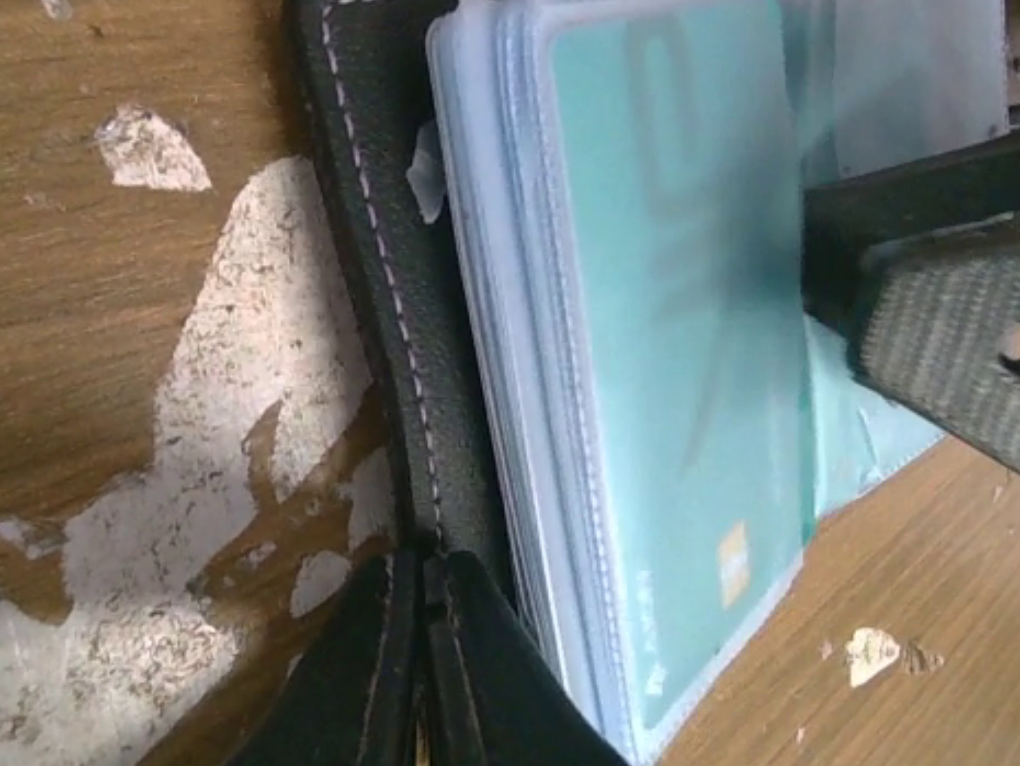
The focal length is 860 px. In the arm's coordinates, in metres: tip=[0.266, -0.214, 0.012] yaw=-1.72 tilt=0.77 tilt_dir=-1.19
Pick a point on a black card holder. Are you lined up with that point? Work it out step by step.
Black card holder: pixel (356, 16)
Going straight down, the gripper lands at: (393, 593)
Gap right in the picture ≈ -0.007 m
Gap up in the picture ≈ 0.063 m
Picture right, in the arm's axes = (cos(yaw), sin(yaw)) = (cos(-1.72), sin(-1.72)) = (-0.149, -0.989)
Picture up, in the arm's axes = (-sin(yaw), cos(yaw)) = (0.989, -0.149)
Move = gap right × picture right + gap up × picture up = -0.007 × (-0.149, -0.989) + 0.063 × (0.989, -0.149) = (0.063, -0.002) m
Goal = tip + move = (0.266, -0.214) + (0.063, -0.002) = (0.329, -0.216) m
Distance to move = √(0.063² + (-0.002)²) = 0.063 m
Lined up (within 0.02 m)? 0.063 ≥ 0.02, so no
